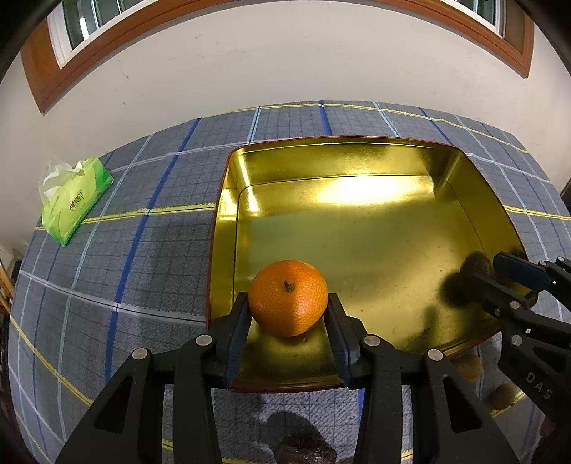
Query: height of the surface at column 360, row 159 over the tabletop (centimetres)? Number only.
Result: 2.7
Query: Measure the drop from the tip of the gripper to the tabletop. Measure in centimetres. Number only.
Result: 2.3
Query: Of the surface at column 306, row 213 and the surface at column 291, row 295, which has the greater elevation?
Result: surface at column 291, row 295
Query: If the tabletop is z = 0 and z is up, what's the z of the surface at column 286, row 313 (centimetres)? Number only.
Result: 5.3
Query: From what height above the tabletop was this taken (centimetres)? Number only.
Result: 15.2
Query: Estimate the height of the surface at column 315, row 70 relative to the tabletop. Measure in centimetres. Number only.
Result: 3.0
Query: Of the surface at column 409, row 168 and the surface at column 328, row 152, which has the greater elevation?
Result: surface at column 328, row 152
